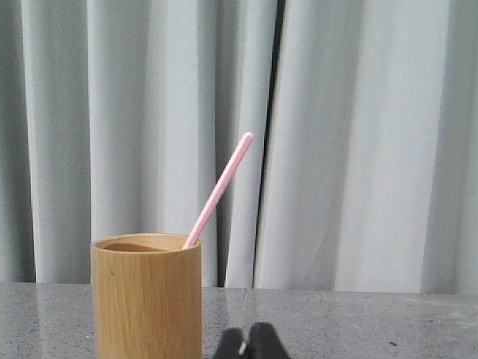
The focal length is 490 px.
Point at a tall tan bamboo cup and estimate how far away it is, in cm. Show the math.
Pixel: (146, 280)
Opposite edges: (95, 331), (201, 329)
Size in pixels = √((201 - 95)² + (331 - 329)²) = 106 px
Actual size ≈ 7.6 cm
Depth = focal length × actual size / size in pixels = 490 × 7.6 / 106 = 35.1 cm
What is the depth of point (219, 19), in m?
0.681
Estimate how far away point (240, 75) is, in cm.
67.7
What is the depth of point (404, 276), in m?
0.701
